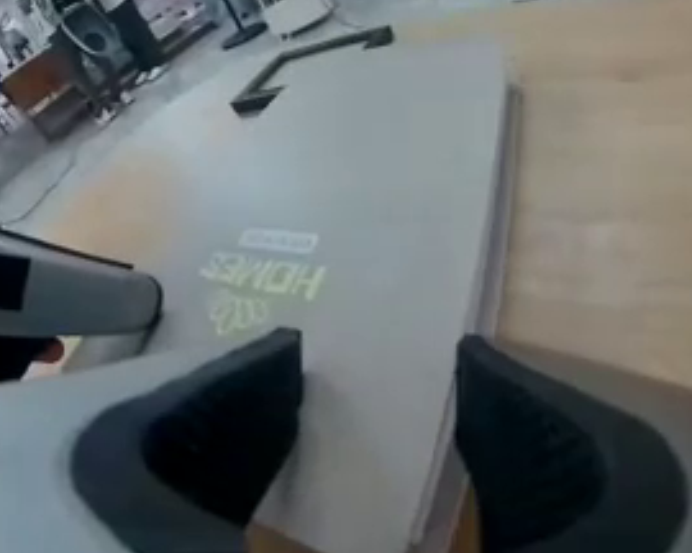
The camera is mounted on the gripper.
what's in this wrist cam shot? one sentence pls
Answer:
A gripper with two black fingers is over a grey, book-like item with yellowish lettering on a light wooden surface, with a cluttered room in the background.
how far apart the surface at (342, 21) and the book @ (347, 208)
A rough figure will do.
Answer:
2340 mm
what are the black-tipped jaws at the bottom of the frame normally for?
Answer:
Gripping and picking things up
